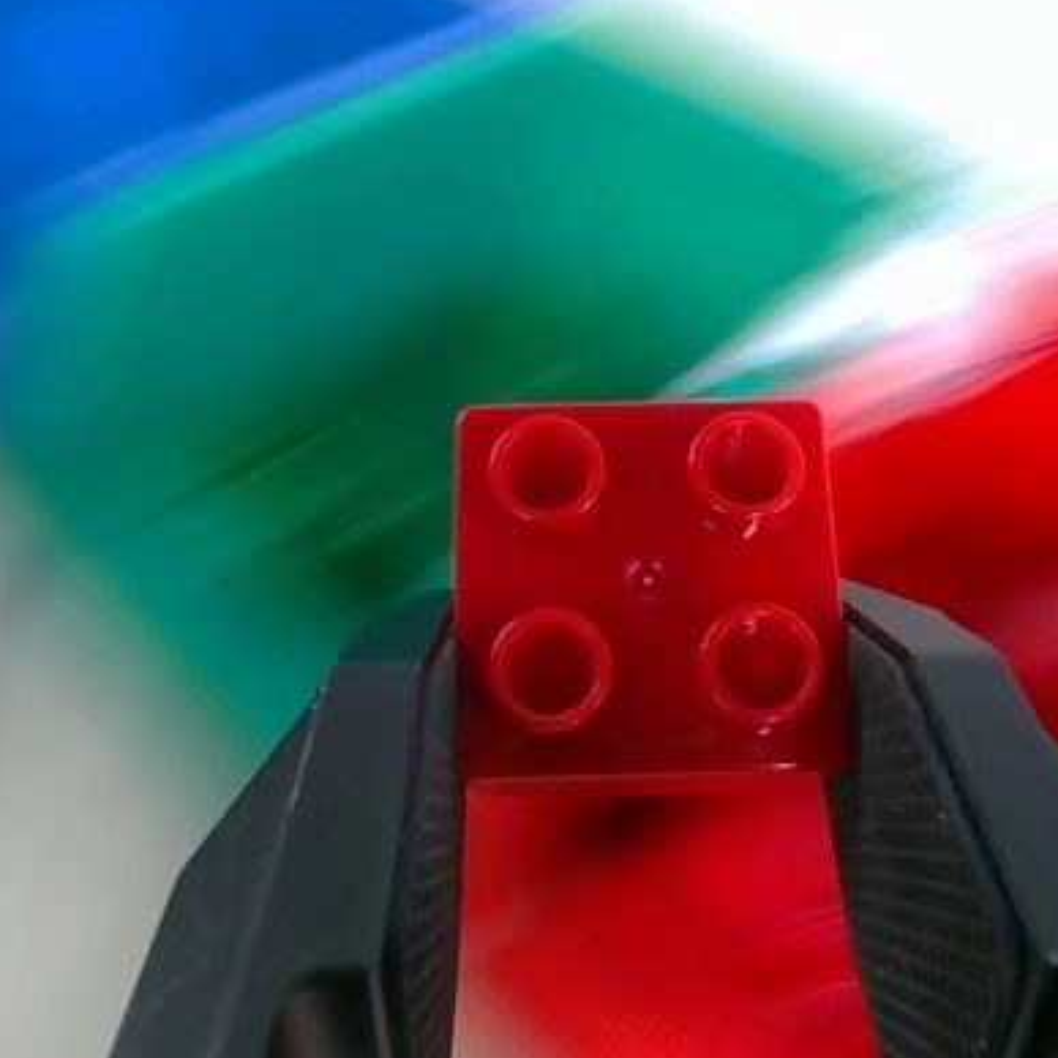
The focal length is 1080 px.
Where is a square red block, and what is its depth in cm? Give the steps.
Pixel: (644, 546)
Opposite edges: (455, 601), (837, 591)
Apparent size = sqrt((837 - 455)**2 + (601 - 591)**2) = 382 px
Actual size ~ 3.1 cm
Depth = focal length * actual size / apparent size = 1080 * 3.1 / 382 = 8.8 cm
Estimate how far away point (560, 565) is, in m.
0.09
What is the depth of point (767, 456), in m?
0.09
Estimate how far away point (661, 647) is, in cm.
8.7
